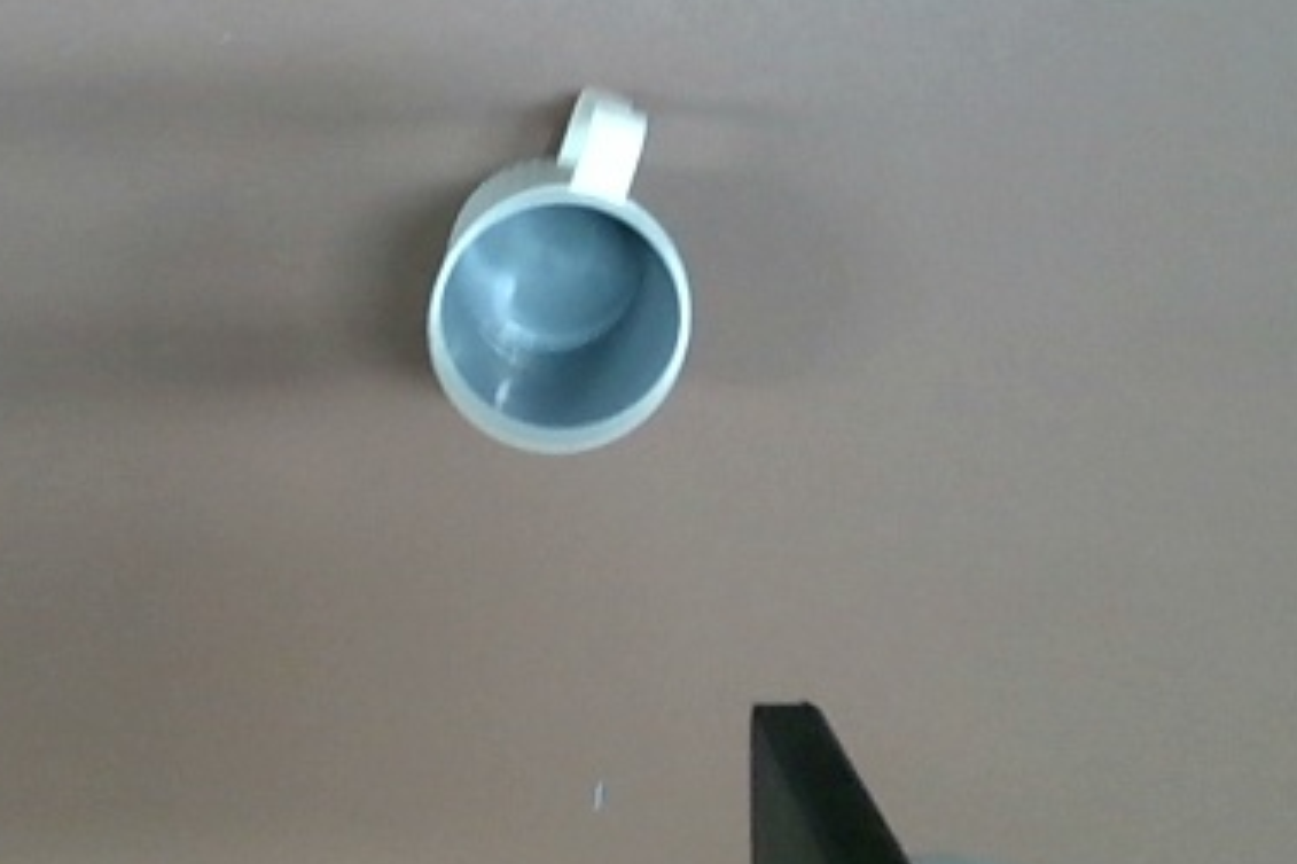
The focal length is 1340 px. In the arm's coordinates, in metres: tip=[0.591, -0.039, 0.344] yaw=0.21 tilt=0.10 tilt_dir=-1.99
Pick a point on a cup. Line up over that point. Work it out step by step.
Cup: pixel (562, 287)
Where the gripper would land: (460, 255)
Error right in the picture ≈ 0.036 m
Error up in the picture ≈ -0.024 m
Picture right, in the arm's axes = (cos(yaw), sin(yaw)) = (cos(0.21), sin(0.21)) = (0.978, 0.208)
Picture up, in the arm's axes = (-sin(yaw), cos(yaw)) = (-0.208, 0.978)
Move = error right × picture right + error up × picture up = 0.036 × (0.978, 0.208) + (-0.024) × (-0.208, 0.978) = (0.040, -0.016) m
New position = tip + move = (0.591, -0.039) + (0.040, -0.016) = (0.631, -0.055) m
Length of the move = √(0.040² + (-0.016)²) = 0.043 m
Lined up to begin with (within 0.02 m)? 0.043 ≥ 0.02, so no
